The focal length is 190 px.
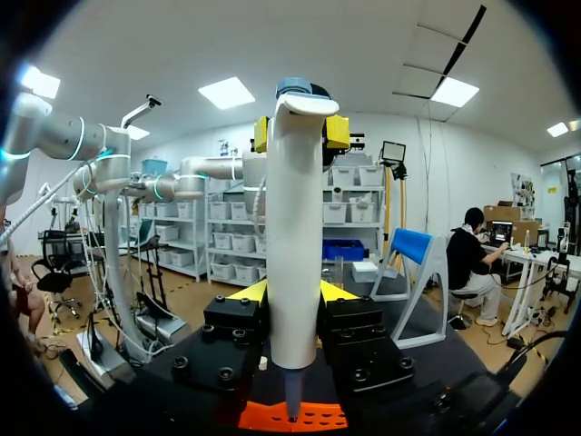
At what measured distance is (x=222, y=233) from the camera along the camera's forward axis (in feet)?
8.311

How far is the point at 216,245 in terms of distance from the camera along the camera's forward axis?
2.575 meters

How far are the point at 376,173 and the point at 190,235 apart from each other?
10.466ft

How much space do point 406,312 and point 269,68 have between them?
2342mm

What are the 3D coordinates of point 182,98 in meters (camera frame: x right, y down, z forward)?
(-1.598, -1.632, 2.048)

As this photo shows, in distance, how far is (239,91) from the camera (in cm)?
204.0

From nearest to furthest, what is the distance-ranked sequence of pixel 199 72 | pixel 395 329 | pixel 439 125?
pixel 395 329, pixel 199 72, pixel 439 125

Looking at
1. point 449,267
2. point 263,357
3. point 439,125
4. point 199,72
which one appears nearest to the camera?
point 263,357

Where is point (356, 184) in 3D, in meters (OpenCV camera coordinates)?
(0.752, -0.335, 2.230)

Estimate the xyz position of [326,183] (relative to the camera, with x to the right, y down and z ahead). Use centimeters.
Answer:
(38.7, -35.5, 228.2)

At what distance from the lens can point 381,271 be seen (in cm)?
59.6

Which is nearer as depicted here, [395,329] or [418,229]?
[395,329]

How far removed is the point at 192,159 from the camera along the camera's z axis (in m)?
0.749

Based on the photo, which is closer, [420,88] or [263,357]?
[263,357]

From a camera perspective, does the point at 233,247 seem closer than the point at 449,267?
No

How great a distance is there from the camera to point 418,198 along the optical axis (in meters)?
2.369

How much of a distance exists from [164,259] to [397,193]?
3.974 metres

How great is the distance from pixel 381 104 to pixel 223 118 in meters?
2.553

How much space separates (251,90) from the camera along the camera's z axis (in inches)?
83.61

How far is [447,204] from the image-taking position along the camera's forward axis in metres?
2.267

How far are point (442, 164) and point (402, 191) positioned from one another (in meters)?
1.160

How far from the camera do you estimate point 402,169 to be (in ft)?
6.448

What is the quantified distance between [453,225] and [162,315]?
12.041 feet
